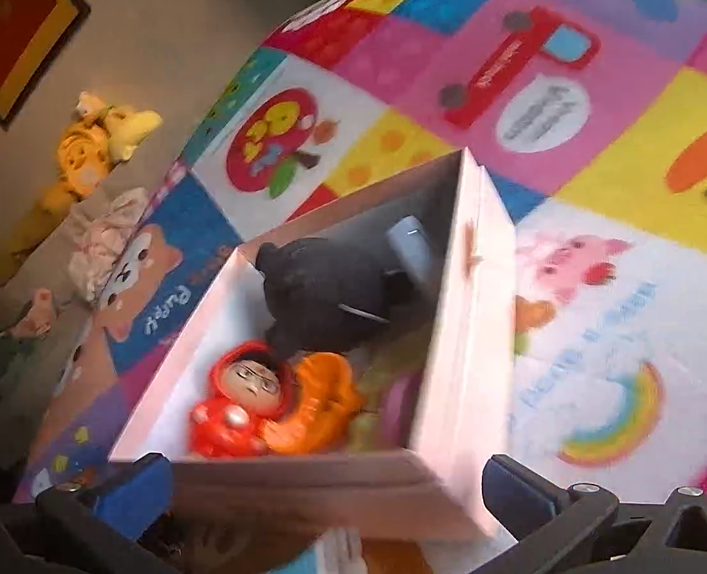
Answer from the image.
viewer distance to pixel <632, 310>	19 cm
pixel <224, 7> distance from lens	120 cm
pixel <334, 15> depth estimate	53 cm
